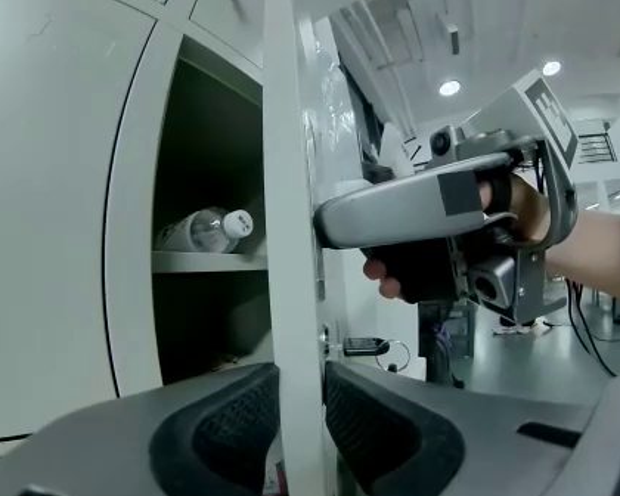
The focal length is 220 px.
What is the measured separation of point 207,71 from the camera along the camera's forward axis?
0.207m

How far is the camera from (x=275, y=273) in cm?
10.1

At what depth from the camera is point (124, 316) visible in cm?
11.3

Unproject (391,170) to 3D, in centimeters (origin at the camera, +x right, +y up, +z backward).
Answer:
(44.8, 42.6, -115.6)

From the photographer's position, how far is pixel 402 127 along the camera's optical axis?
6193 mm

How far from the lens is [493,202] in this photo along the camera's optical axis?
0.308 ft

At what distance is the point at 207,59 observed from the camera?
0.634 ft

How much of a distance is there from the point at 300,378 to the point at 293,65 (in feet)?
0.542

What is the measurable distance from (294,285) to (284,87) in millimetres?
105

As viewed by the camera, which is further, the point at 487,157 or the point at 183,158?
the point at 183,158

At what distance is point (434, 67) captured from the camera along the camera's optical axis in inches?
167.26

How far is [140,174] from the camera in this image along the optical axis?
132mm

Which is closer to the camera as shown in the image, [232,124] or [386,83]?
[232,124]

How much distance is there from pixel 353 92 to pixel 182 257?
5369 mm

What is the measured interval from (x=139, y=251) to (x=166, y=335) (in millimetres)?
443

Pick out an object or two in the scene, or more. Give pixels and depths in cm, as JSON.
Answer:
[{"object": "shelf", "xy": [208, 263], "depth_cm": 19.8}]

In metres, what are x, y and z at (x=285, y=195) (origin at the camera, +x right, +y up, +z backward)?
(-0.011, 0.025, -0.103)
